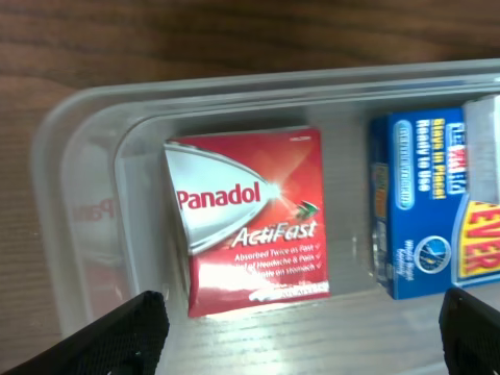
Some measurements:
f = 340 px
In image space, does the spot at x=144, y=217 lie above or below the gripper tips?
above
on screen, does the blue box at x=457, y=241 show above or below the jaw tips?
above
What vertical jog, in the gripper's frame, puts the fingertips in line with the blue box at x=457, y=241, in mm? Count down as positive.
36
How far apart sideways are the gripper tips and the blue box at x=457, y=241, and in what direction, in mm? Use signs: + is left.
-91
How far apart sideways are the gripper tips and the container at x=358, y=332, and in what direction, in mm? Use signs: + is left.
-43
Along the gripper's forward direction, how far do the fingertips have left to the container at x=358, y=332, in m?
0.086
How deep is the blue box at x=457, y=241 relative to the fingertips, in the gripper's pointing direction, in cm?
8.4
